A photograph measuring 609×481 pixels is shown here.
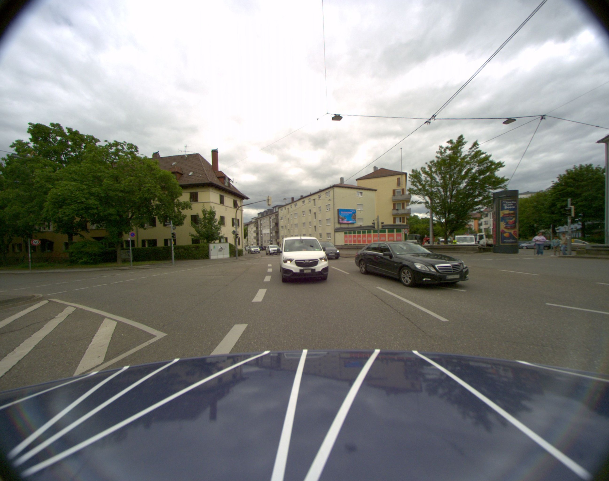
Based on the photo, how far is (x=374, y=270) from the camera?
27.6 feet

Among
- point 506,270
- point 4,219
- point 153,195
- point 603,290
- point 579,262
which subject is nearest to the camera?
point 603,290

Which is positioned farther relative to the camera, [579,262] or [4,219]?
[4,219]

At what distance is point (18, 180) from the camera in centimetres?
1851

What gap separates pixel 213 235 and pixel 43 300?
16.3 metres

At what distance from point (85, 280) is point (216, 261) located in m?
9.28

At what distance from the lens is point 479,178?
19.8 metres

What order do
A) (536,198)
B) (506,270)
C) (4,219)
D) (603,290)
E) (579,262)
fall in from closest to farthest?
(603,290)
(506,270)
(579,262)
(4,219)
(536,198)

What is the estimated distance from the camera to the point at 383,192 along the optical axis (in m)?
45.4

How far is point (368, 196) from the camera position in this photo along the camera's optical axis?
4502 cm

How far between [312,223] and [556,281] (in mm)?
43578

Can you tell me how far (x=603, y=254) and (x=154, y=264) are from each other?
30915mm

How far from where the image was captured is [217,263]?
65.9 feet

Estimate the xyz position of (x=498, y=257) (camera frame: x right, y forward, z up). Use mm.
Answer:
(13561, 15062, -1001)

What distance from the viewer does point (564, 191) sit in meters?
35.3

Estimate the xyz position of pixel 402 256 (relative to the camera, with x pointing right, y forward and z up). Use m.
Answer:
(3.53, 7.78, -0.48)

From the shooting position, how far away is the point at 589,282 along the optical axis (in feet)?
22.5

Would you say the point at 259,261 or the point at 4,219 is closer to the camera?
the point at 259,261

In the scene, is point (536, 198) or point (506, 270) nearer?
point (506, 270)

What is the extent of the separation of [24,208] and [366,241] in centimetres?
3896

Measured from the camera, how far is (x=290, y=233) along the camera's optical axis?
2427 inches

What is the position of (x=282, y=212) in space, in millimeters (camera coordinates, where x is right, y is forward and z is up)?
(-7397, 67058, 9431)

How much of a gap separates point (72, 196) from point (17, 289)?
792 cm
